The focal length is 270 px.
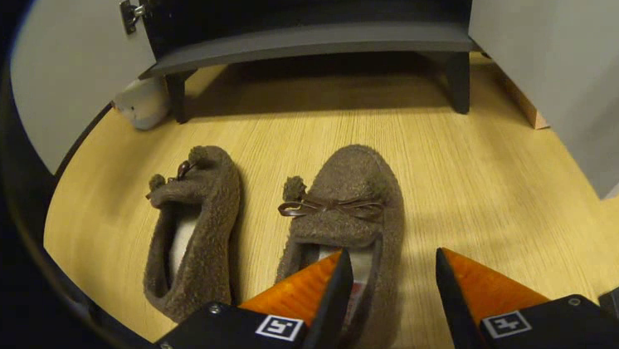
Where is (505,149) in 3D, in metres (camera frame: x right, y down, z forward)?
(0.262, -0.029, 0.287)

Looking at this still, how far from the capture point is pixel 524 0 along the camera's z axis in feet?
0.356

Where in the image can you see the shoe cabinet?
[309,38]

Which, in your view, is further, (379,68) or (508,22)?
(379,68)

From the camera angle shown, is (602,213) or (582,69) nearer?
(582,69)

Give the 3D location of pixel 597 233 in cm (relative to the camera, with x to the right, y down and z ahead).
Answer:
(31.7, 10.6, 16.8)

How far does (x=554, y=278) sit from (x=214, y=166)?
395 mm

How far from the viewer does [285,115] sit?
0.445 metres

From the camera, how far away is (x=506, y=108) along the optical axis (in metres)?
0.334

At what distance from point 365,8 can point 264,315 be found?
49.7cm

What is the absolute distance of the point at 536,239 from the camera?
0.666 ft

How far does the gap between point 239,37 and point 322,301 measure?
1.415ft

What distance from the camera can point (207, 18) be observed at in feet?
1.548

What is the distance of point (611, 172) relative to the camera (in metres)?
0.071

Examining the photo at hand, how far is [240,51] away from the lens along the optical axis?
1.068ft

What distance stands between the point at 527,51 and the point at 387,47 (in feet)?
0.562

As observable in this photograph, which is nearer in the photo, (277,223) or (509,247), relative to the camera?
(509,247)

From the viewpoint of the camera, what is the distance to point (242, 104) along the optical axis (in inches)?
19.68
